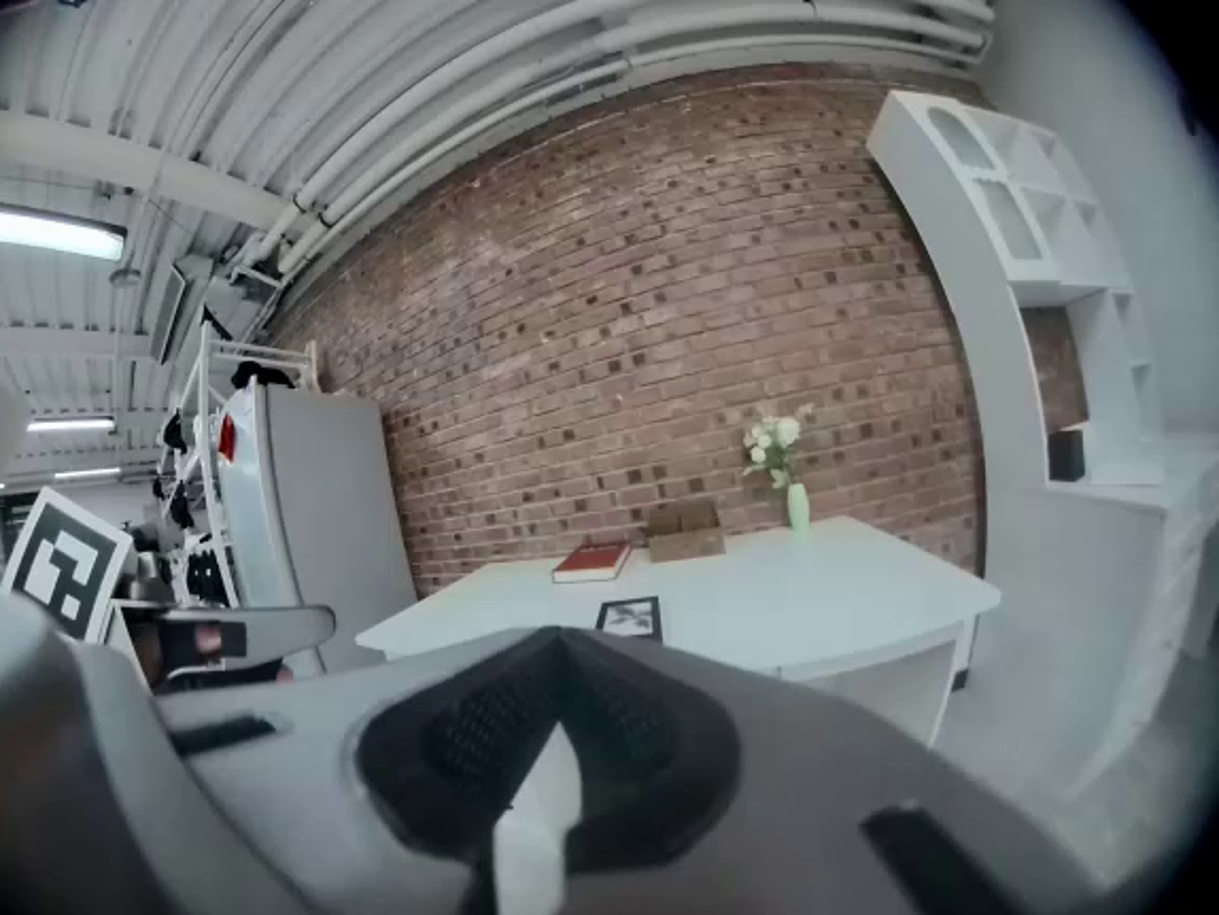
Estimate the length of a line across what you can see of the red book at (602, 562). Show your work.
Physical span ≈ 17.6 cm
Edges: (560, 566), (626, 560)
Span in the image = √((626 − 560)² + (566 − 560)²) = 66 px
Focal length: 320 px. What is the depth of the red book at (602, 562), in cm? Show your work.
Distance from the camera = focal length × physical span ÷ span in the image = 320 × 17.6 ÷ 66 = 85.3 cm
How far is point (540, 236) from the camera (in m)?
0.998
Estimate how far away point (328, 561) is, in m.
0.922
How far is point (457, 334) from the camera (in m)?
1.139
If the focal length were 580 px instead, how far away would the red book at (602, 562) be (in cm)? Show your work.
Distance from the camera = focal length × physical span ÷ span in the image = 580 × 17.6 ÷ 66 = 154.7 cm
